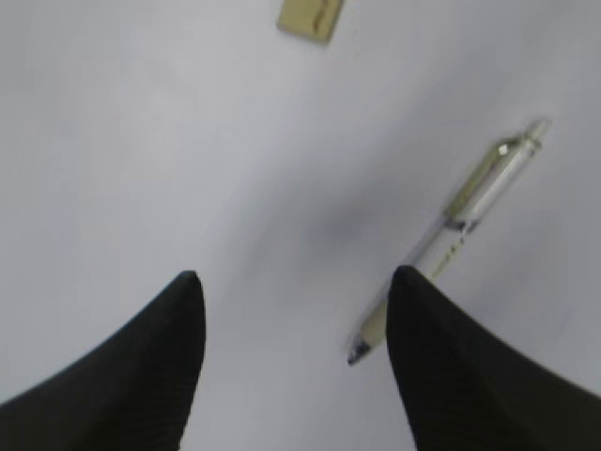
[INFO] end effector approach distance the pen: 8.5 cm
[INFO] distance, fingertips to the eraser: 11.1 cm
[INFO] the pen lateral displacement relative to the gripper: right 8.9 cm
